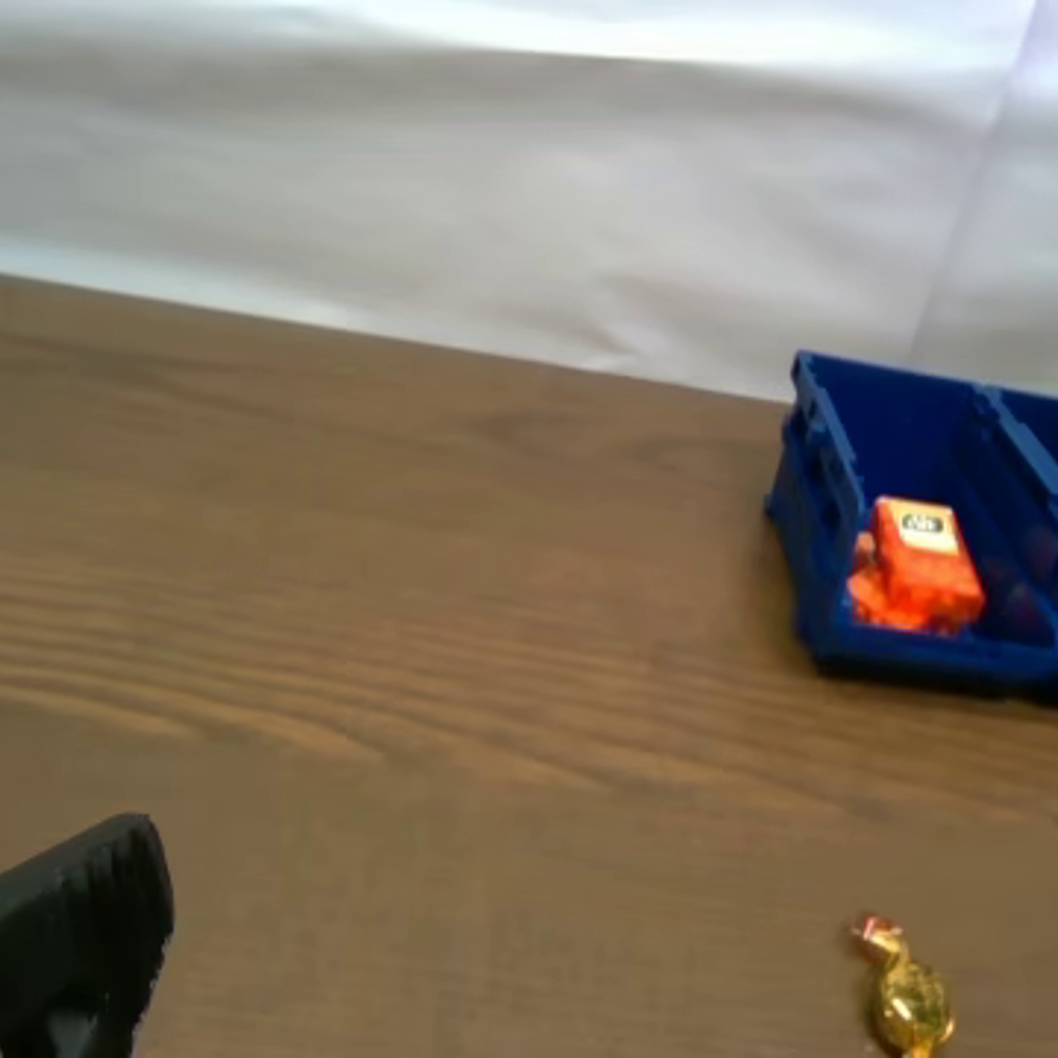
Side to side, the width of the orange candy at <912, 583> is about 2.0 in.
The depth of the gold candy at <912, 1012> is 10.2 in.
